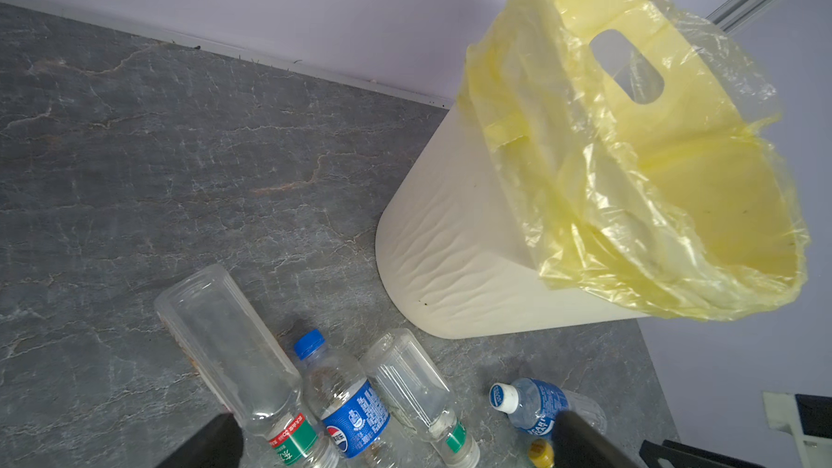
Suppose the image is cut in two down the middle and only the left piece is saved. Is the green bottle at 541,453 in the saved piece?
no

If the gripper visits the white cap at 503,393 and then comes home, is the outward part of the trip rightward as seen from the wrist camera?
yes

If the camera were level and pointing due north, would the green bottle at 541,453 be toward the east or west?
east

